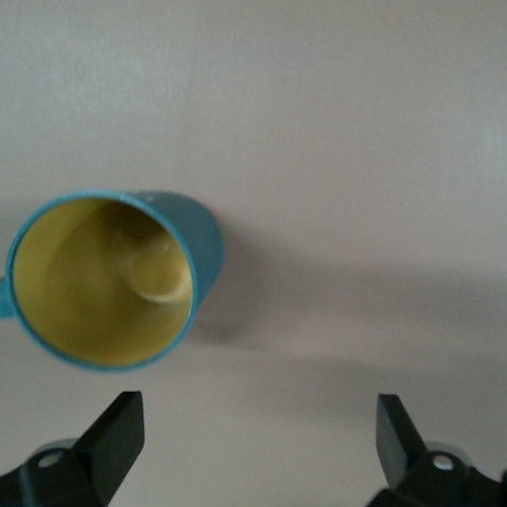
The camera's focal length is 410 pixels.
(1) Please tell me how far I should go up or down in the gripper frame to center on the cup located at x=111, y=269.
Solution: up by 3.8 centimetres
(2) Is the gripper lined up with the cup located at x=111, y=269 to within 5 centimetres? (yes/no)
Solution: no
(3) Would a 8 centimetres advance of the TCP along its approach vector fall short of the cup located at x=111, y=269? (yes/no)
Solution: yes
